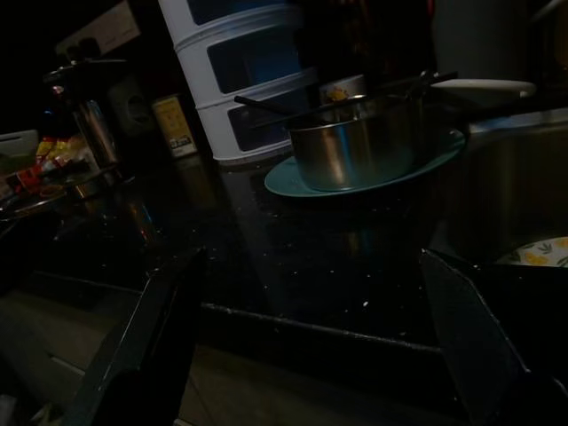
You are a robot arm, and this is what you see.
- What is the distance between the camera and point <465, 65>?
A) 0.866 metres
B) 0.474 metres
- B) 0.474 metres
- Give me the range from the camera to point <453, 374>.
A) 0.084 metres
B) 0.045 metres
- A) 0.084 metres
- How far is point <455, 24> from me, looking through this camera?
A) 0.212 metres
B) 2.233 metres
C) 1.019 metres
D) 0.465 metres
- D) 0.465 metres
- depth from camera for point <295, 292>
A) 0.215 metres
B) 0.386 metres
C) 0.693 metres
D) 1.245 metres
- A) 0.215 metres
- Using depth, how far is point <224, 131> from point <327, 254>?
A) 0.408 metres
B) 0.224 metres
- A) 0.408 metres
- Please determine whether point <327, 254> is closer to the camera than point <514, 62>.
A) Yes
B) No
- A) Yes
